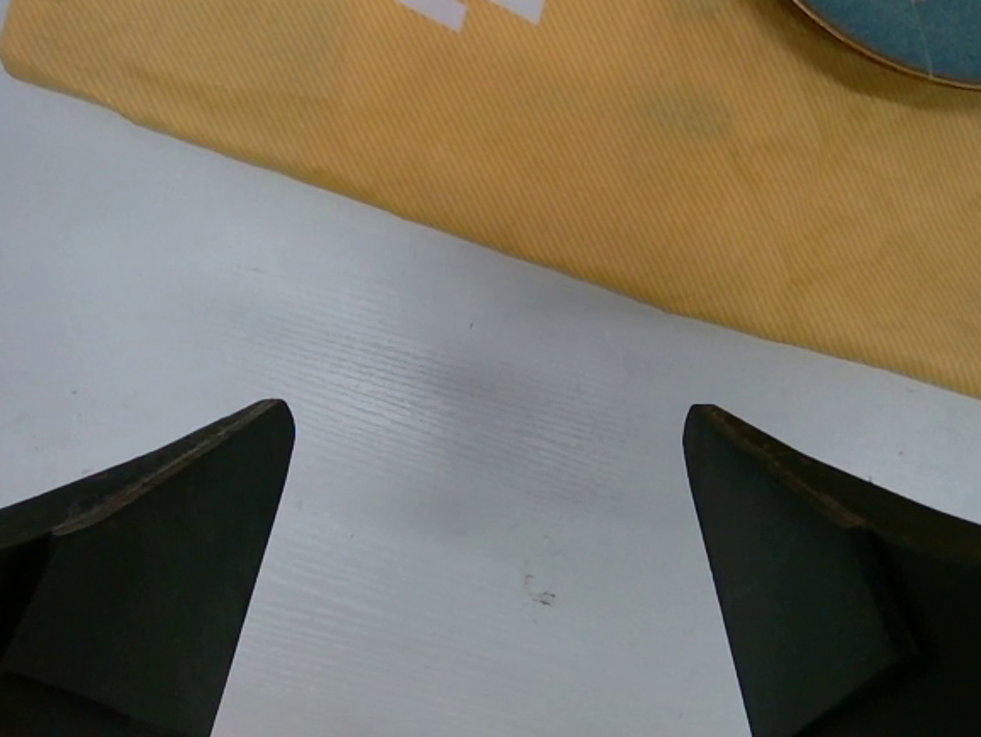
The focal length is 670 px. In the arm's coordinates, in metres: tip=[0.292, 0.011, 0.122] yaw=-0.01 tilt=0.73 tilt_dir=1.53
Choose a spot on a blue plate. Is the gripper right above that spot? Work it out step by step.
Blue plate: pixel (954, 2)
Spot straight below the gripper: (491, 342)
Gap right in the image ≈ 0.152 m
Gap up in the image ≈ 0.117 m
Image right, in the arm's axes = (cos(yaw), sin(yaw)) = (cos(-0.01), sin(-0.01)) = (1.000, -0.010)
Image up, in the arm's axes = (-sin(yaw), cos(yaw)) = (0.010, 1.000)
Move = gap right × image right + gap up × image up = 0.152 × (1.000, -0.010) + 0.117 × (0.010, 1.000) = (0.153, 0.115) m
New position = tip + move = (0.292, 0.011) + (0.153, 0.115) = (0.445, 0.126) m
Distance to move = √(0.153² + 0.115²) = 0.191 m
Lined up (within 0.02 m)? 0.191 ≥ 0.02, so no
